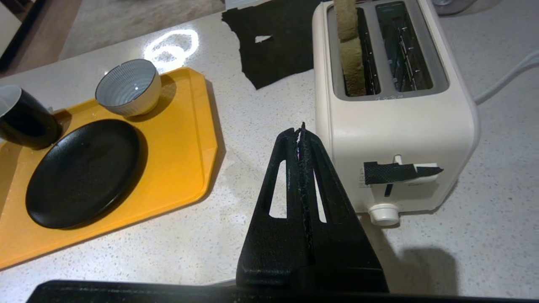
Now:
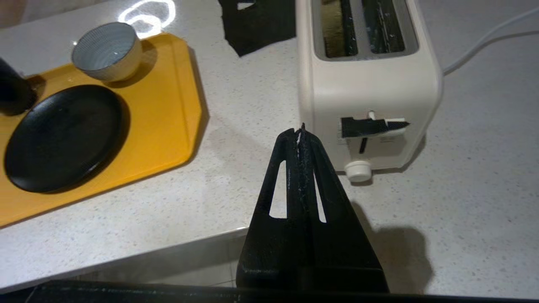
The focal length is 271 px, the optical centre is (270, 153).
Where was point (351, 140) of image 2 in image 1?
[375, 185]
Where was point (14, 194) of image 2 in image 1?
[33, 228]
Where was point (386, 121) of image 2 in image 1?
[415, 166]
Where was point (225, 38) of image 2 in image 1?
[242, 70]
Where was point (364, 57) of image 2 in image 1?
[387, 96]
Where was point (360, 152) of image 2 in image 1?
[386, 195]
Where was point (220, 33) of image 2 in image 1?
[237, 66]
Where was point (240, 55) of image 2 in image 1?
[257, 88]
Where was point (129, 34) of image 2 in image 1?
[149, 70]
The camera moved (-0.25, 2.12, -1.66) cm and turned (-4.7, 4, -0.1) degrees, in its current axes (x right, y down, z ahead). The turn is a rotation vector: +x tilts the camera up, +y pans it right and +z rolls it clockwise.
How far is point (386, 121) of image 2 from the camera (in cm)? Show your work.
In image 1: (415, 166)
Lens distortion: small
With the camera's turn undone = (415, 166) rotated by (4.7, -4, 0.1) degrees = (391, 144)
Shift in y = 144 - 121 = 23 px
Pixels from centre = 144 - 153 = -9 px
Depth = (focal length * move down - pixels from centre * move ahead) / shift = (271 * 2.12 - (-9) * (-1.66)) / 23 = (574.52 - 14.94) / 23 = 559.58 / 23 = 24.3 cm
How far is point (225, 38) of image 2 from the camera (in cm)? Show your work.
In image 1: (242, 70)
Lens distortion: small
With the camera's turn undone = (242, 70) rotated by (4.7, -4, 0.1) degrees = (222, 44)
Shift in y = 44 - 38 = 6 px, too small to triangulate
Depth by eye ~ 52.7 cm
